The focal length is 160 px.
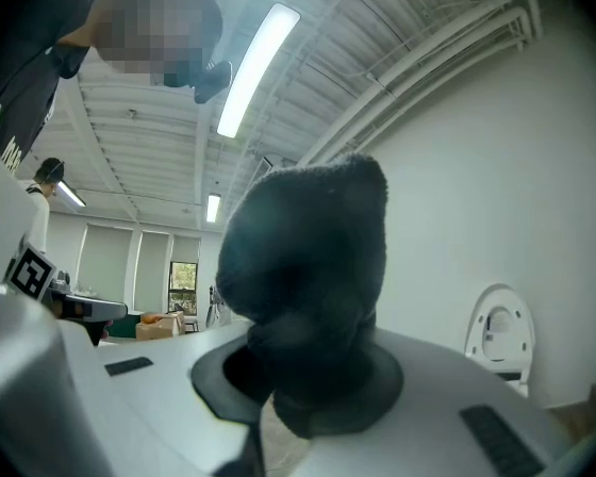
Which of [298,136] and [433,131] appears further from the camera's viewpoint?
[298,136]

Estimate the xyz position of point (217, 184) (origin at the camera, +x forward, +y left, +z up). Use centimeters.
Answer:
(250.5, 136.8, 91.4)

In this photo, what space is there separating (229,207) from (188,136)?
182.0cm

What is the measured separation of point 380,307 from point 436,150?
1.384 metres

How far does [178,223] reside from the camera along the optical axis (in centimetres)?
352.9

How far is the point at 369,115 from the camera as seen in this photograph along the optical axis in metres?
1.133

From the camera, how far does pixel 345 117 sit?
1185 mm

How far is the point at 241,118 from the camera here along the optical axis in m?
1.155

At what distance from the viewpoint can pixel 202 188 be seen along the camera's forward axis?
8.363 ft

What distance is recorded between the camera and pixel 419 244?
3.428 feet

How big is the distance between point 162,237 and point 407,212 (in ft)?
16.424

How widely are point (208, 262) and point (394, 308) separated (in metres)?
4.076

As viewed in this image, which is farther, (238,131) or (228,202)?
(228,202)

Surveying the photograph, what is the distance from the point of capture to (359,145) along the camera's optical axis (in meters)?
1.504

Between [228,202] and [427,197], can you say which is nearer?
[427,197]

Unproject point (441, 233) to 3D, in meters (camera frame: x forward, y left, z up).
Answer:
(0.913, -1.011, 0.034)

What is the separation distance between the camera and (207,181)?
7.828ft

